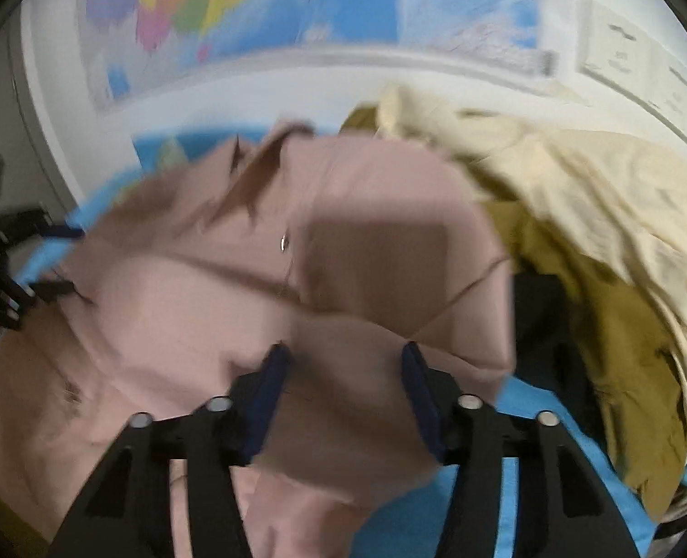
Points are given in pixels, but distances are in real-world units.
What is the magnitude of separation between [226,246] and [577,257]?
262 mm

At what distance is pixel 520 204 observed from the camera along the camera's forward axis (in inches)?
5.52

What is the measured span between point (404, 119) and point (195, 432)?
0.23 m

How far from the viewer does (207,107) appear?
328 mm

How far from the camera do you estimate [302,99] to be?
0.27 metres

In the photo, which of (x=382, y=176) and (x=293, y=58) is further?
(x=293, y=58)

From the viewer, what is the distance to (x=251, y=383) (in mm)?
84

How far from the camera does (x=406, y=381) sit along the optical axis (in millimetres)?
105

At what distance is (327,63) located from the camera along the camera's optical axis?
22.9cm

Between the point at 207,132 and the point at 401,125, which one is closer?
the point at 401,125

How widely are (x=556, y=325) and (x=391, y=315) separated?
0.10 metres

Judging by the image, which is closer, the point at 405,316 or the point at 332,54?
the point at 405,316

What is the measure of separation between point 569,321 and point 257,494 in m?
0.20

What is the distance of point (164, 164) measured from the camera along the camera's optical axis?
42.8 cm

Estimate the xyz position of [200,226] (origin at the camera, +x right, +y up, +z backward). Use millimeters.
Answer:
(-139, 52, -245)

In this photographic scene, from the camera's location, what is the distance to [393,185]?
145mm

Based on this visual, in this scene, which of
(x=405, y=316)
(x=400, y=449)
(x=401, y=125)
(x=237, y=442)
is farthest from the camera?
(x=401, y=125)

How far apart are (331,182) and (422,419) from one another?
5.02 inches

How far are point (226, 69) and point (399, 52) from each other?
229 mm

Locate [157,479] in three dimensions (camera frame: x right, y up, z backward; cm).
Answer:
(-4.7, -5.1, -4.5)

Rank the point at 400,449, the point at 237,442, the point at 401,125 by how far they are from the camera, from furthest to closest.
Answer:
1. the point at 401,125
2. the point at 400,449
3. the point at 237,442

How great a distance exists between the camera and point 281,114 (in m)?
0.30

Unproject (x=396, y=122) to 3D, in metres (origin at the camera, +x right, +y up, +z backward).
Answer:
(0.043, 0.128, -0.201)
